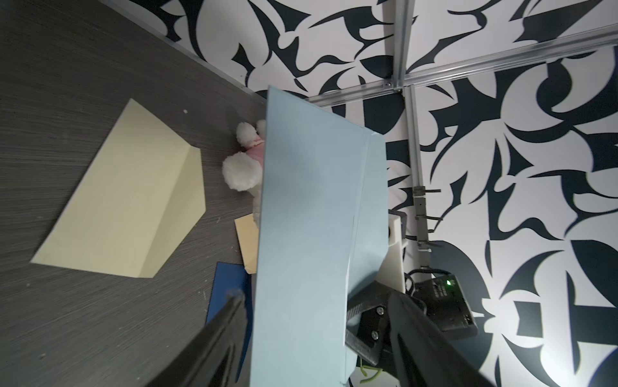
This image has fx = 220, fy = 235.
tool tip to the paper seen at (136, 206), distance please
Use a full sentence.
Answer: Right now, the paper seen at (136, 206) is 33.7 centimeters from the gripper tips.
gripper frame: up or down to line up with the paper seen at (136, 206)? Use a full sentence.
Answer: In the gripper's own frame, the vertical direction toward the paper seen at (136, 206) is down.
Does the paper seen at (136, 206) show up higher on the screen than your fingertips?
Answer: Yes.
